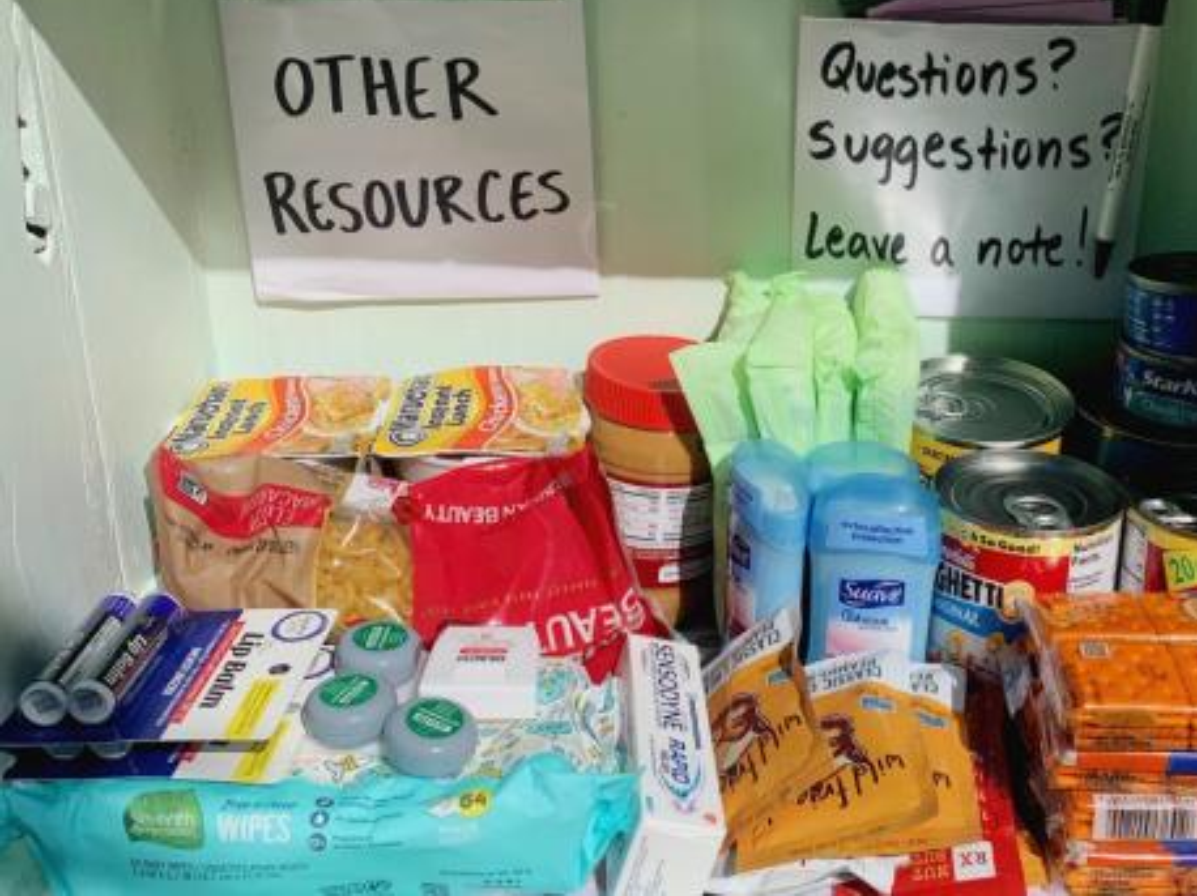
Seen from the camera, the canned food at (1017, 547) lies at a depth of 0.809 m.
The extra depth of the spot at (165, 309) over the spot at (1164, 654) is 0.126 m.
Measured in 3D, the distance from the spot at (798, 492) to the canned food at (1017, 547) is 0.088 m.
Measured point to point, the spot at (1164, 654) and the spot at (165, 309) are 0.443 m apart.
Measured from the camera, the spot at (126, 416) is 0.854 m away.
In camera coordinates, the spot at (798, 492) has a depth of 0.814 m.
